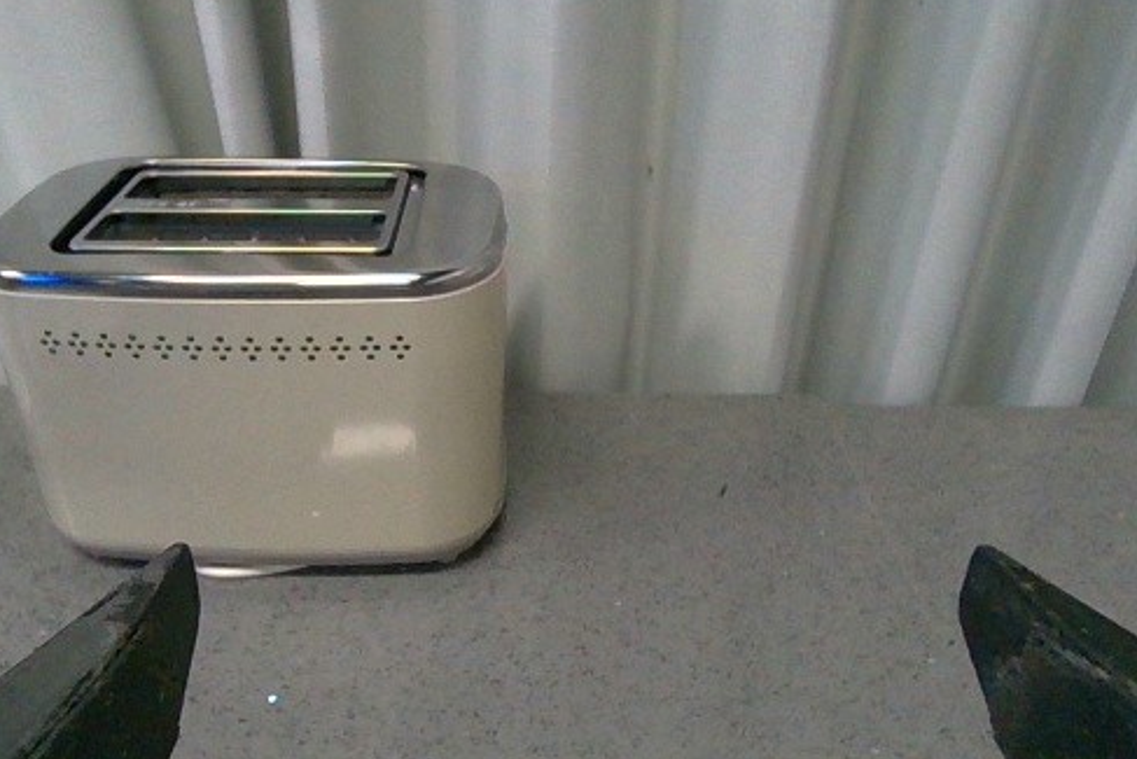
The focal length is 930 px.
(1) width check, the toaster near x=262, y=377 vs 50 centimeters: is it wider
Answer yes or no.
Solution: no
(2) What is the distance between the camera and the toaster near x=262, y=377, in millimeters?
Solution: 425 millimeters
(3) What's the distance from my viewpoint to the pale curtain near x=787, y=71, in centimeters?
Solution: 55 centimeters
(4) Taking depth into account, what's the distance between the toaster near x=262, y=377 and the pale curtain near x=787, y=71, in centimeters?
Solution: 35 centimeters
